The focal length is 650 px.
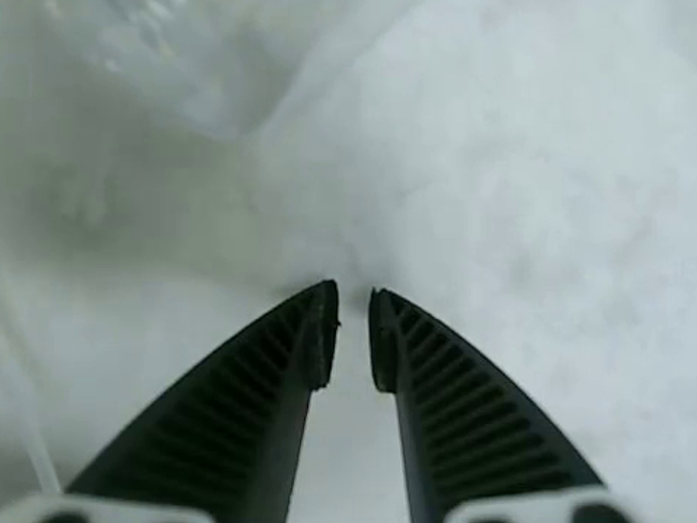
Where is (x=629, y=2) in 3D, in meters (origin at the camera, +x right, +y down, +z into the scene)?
(0.047, -0.044, 0.107)

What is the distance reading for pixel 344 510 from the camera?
0.170m

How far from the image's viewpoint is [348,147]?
0.125 metres

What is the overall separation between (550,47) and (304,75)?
0.144 ft

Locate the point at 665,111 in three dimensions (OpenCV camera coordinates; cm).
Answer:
(5.8, -2.7, 11.6)

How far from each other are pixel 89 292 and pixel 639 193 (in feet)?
0.379

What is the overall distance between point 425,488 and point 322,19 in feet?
0.256

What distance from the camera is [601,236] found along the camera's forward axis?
0.128 meters

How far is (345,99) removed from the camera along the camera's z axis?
120 millimetres

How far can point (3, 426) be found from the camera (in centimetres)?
16.6

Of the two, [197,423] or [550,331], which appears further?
[550,331]

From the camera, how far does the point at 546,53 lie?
0.113m

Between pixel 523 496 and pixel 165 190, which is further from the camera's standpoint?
pixel 165 190

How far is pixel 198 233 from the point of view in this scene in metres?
0.136

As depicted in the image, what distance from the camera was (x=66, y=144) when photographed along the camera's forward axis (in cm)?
13.0

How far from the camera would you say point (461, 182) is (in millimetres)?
126

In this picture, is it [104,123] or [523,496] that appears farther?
[104,123]

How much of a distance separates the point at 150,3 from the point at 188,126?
22 millimetres

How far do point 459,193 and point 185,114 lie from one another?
0.054 m

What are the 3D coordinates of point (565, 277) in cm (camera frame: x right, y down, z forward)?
(4.5, 0.3, 13.4)
